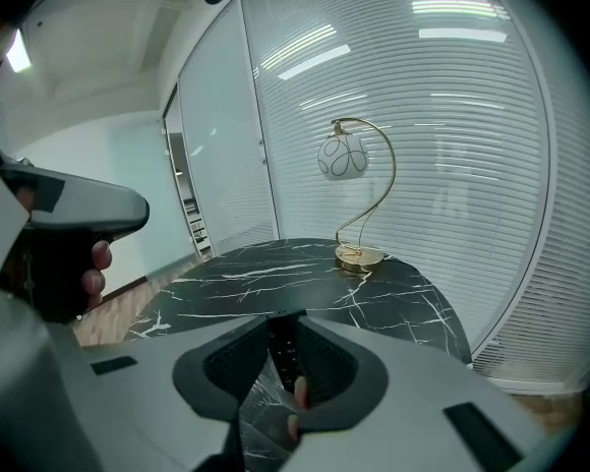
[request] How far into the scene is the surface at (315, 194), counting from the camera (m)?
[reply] 0.640
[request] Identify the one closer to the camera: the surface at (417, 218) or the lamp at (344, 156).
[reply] lamp at (344, 156)
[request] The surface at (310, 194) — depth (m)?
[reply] 0.654
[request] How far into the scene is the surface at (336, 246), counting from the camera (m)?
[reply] 0.581
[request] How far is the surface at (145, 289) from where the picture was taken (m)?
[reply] 1.524
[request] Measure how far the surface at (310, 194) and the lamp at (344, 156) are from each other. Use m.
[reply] 0.329
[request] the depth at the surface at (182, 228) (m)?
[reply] 2.069
